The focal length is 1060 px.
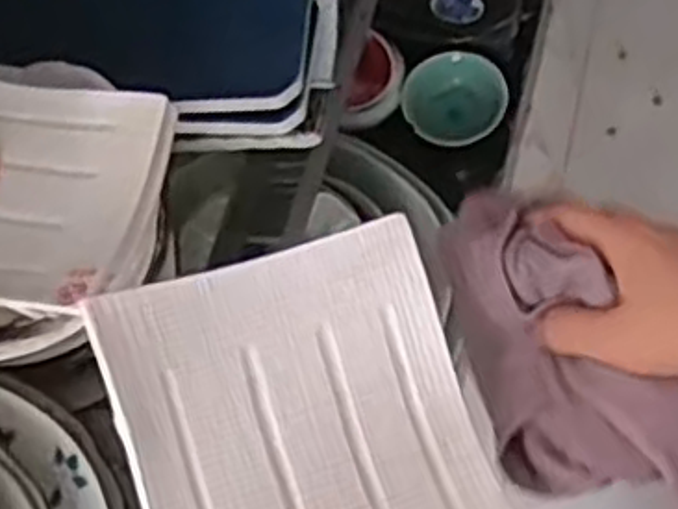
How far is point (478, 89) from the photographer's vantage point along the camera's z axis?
4.733 feet

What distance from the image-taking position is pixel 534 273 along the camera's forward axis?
46.5 centimetres

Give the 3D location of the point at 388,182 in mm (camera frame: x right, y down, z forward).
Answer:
(61, -87, 1281)

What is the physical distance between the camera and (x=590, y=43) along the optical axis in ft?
5.467

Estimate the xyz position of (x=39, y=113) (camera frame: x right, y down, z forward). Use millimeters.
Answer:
(-186, -89, 692)

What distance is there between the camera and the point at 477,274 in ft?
1.632

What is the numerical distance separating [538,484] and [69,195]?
0.343 metres

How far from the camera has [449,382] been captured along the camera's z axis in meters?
0.477

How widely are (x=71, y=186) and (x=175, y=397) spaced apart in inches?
10.40

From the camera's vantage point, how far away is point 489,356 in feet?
1.706

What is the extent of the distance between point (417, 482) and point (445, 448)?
1.9 cm

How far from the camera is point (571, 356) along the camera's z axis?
46.4 cm

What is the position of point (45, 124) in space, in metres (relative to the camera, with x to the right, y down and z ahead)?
(-0.182, -0.082, 0.691)

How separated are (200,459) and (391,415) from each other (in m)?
0.085

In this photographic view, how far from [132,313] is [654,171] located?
127.4cm

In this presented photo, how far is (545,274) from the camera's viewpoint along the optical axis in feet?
1.520

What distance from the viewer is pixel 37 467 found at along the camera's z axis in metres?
0.685

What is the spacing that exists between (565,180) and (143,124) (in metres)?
1.037
